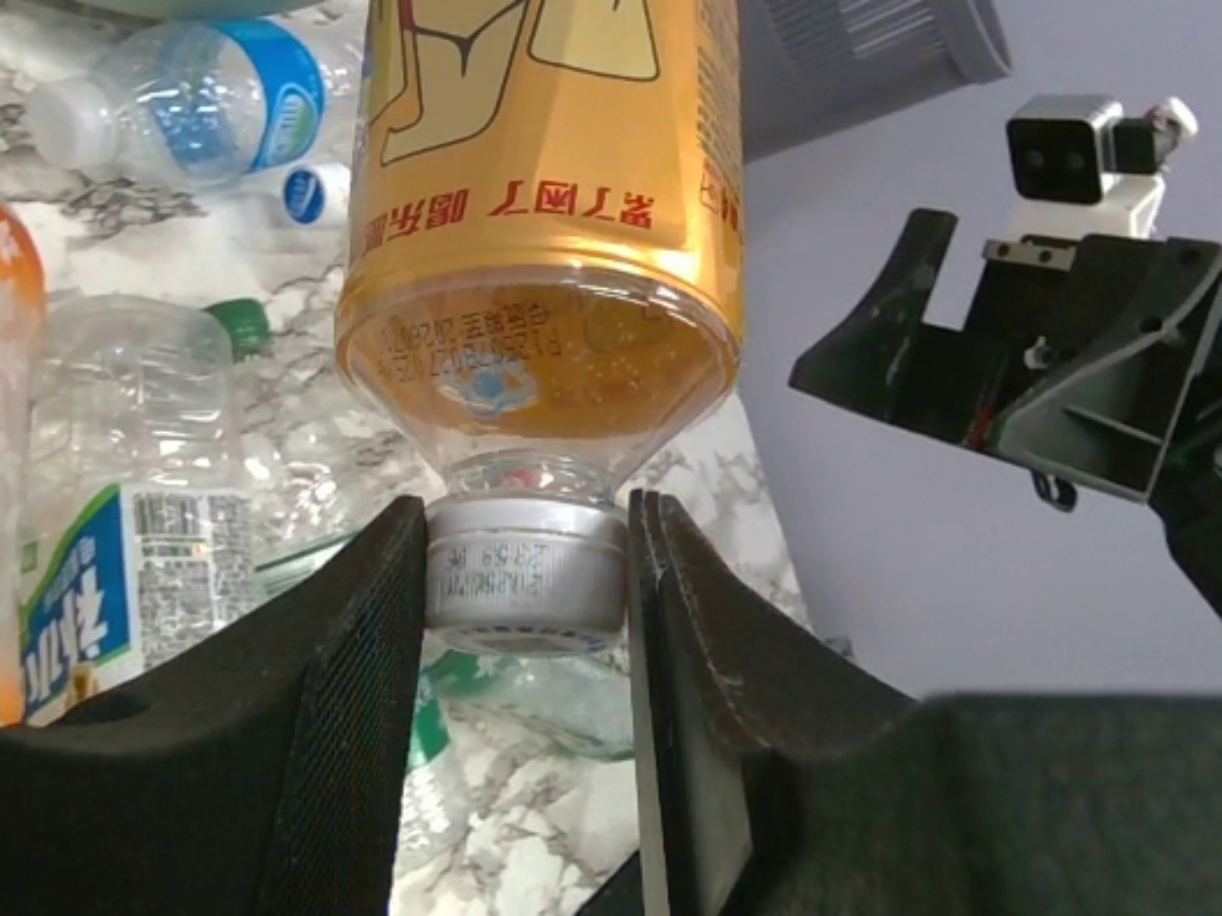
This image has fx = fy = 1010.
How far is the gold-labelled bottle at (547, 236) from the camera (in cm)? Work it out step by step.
True span ≈ 5.8 cm
Endpoints: (351, 236), (743, 236)
Span in the image = 743 - 351 = 392 px
Depth = focal length · true span / span in the image = 1010 · 5.8 / 392 = 14.9 cm
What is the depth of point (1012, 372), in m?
0.428
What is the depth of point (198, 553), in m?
0.317
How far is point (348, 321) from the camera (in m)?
0.147
